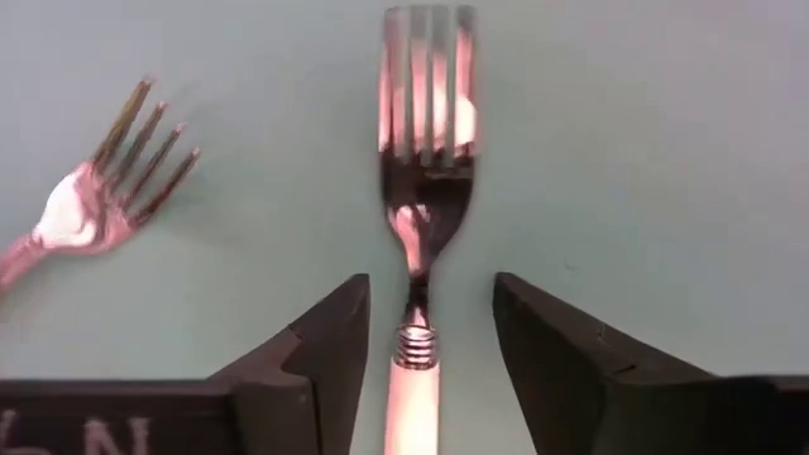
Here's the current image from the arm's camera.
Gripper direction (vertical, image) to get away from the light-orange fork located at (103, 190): down.
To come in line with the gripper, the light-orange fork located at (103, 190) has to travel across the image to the right.
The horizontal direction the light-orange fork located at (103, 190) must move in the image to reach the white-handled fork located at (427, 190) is right.
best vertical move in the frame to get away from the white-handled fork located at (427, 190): down
